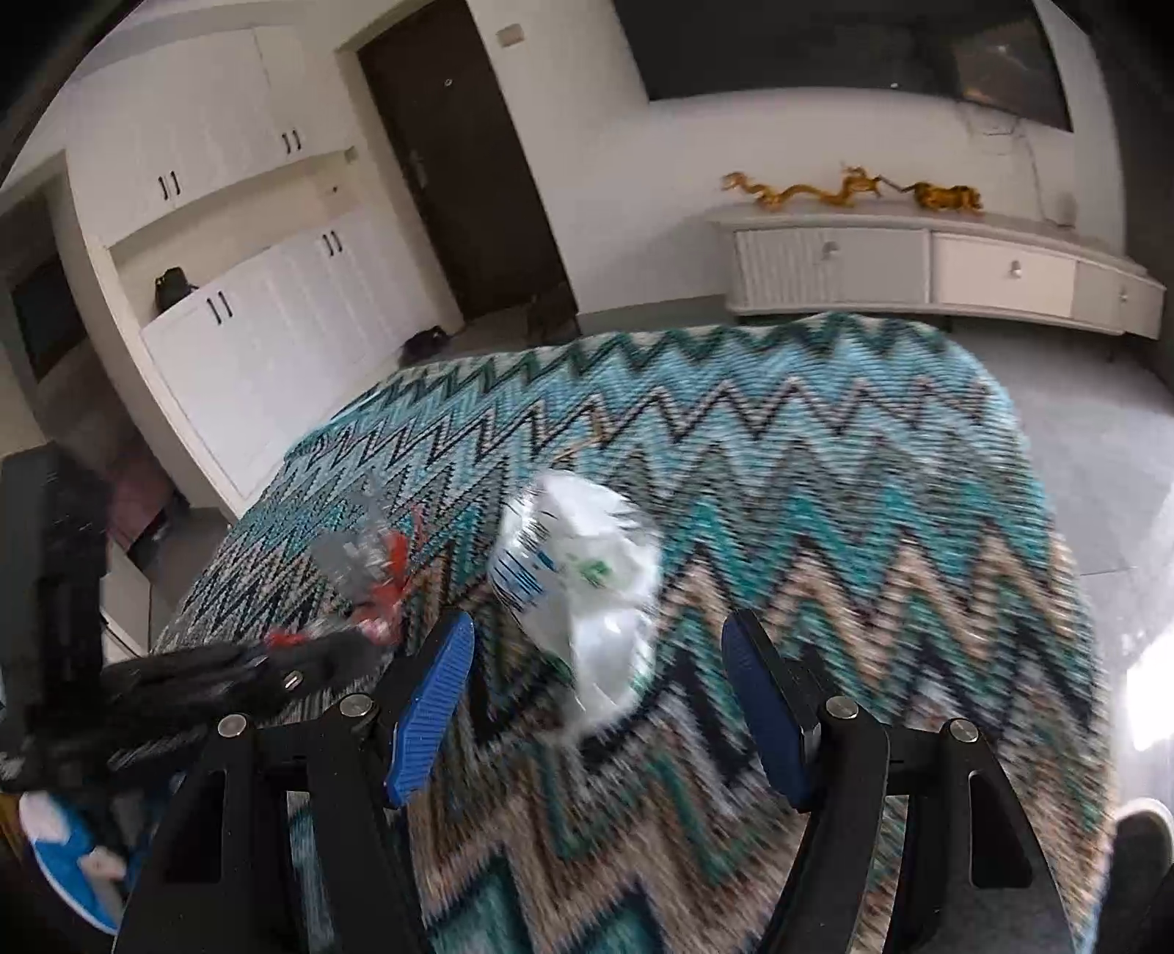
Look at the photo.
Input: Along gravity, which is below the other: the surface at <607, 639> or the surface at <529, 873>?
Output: surface at <529, 873>
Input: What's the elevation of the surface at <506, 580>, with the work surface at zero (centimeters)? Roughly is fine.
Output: 3
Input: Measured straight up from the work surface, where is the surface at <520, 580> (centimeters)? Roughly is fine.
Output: 4
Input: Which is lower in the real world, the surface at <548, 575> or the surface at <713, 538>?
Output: surface at <713, 538>
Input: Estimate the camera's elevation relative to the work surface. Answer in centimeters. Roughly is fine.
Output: 14
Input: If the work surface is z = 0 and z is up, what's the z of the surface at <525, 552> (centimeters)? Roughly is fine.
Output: 4
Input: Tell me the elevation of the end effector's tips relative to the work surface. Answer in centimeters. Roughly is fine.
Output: 3
